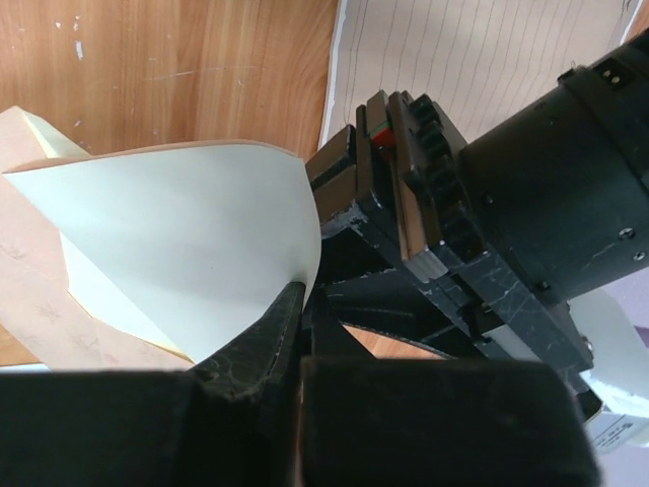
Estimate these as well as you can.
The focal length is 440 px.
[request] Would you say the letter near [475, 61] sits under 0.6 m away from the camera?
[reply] yes
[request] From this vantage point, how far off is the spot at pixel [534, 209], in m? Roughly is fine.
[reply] It's roughly 0.11 m from the lens.
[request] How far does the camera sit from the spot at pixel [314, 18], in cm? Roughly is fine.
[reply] 25 cm or so.
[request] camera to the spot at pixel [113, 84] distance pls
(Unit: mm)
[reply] About 231 mm.
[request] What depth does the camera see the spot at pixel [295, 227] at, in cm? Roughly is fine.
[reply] Looks like 13 cm.
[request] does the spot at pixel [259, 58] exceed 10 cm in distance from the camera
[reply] yes
